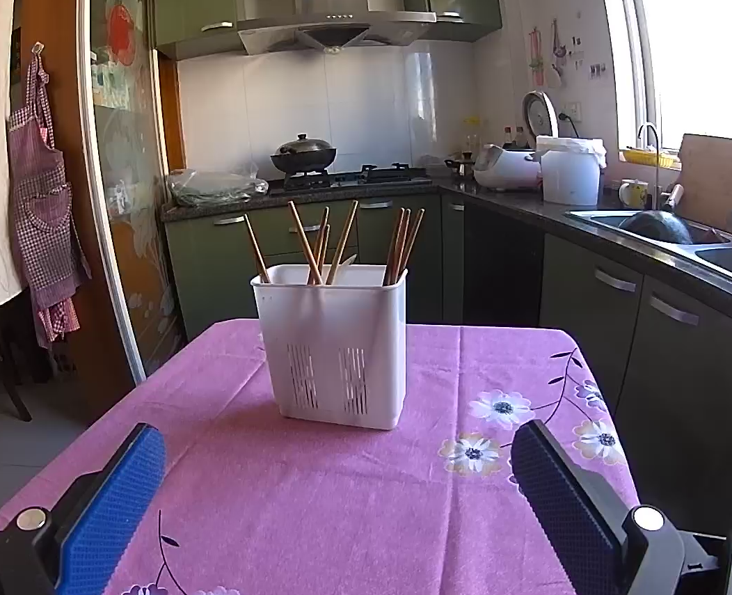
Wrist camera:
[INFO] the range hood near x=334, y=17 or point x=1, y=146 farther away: the range hood near x=334, y=17
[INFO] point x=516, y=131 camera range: 1.97m
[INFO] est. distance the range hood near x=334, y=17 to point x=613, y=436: 1.96m
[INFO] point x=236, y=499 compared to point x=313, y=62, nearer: point x=236, y=499
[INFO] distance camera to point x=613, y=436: 0.38m
